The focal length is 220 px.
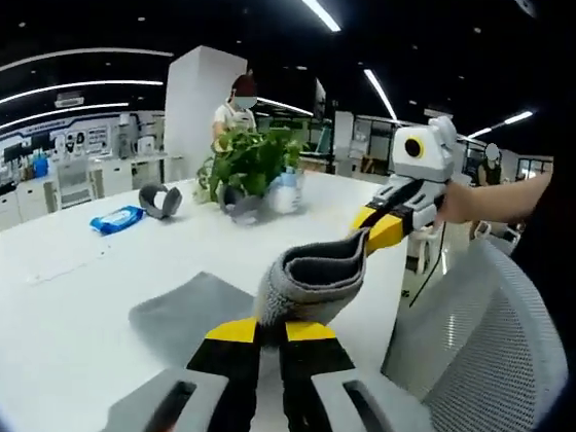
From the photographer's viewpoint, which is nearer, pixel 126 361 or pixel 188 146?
pixel 126 361

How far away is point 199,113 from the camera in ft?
9.452

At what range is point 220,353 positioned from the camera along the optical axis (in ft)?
0.223

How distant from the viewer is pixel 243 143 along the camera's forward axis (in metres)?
0.688

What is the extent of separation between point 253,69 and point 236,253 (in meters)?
4.471

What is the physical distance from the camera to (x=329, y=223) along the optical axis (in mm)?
706

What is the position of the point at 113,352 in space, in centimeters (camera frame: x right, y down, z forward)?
(-23.1, 18.4, 17.5)

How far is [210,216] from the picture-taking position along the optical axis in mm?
676

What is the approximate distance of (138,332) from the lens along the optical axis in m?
0.223

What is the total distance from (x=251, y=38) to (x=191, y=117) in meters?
1.616

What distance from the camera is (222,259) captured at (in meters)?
0.449

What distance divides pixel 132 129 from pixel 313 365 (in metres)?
6.331

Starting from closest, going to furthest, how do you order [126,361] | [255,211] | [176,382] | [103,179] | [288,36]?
[176,382] < [126,361] < [255,211] < [103,179] < [288,36]

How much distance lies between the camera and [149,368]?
176 mm

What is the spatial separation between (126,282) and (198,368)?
15.29 inches

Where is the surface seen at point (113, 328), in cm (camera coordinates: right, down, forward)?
(-25.8, 16.8, 21.2)

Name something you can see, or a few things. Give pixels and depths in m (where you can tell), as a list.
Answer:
- grey towel [191,313]: 0.285 m
- blue packet [116,218]: 0.521 m
- potted plant [250,164]: 0.683 m
- white table [49,318]
